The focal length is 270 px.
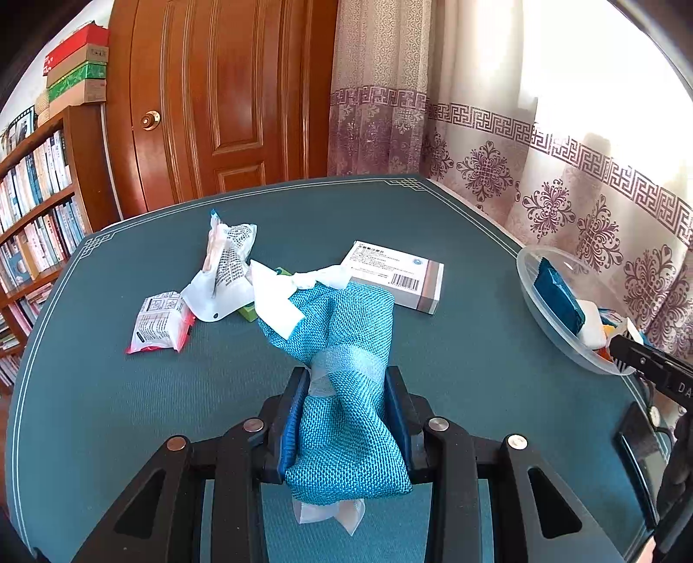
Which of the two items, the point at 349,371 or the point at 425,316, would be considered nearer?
the point at 349,371

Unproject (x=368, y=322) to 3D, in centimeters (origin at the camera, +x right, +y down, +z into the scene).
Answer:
(0.9, 0.8, 11.2)

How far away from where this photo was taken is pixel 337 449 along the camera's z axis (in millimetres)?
74

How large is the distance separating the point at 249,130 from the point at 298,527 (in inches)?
40.20

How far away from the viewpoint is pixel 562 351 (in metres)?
0.212

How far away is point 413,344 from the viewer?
222 mm

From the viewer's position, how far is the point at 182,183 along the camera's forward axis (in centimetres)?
75.3

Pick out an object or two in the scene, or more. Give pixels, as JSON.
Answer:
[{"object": "tabletop", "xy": [108, 390]}, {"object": "curtain", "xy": [585, 143]}, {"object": "teal mesh pouch", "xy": [341, 368]}]

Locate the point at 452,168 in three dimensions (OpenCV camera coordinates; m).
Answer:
(0.231, -0.302, 0.504)

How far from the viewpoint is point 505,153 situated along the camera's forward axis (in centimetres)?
43.9

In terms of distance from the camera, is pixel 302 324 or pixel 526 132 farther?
pixel 526 132

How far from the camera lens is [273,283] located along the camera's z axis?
0.112 meters

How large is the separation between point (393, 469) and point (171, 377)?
0.638 ft

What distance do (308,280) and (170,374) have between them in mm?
159

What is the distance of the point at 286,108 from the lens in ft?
2.416

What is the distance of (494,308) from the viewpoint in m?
0.262

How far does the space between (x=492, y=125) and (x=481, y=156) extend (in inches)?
3.16

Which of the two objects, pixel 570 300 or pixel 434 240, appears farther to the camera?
pixel 434 240
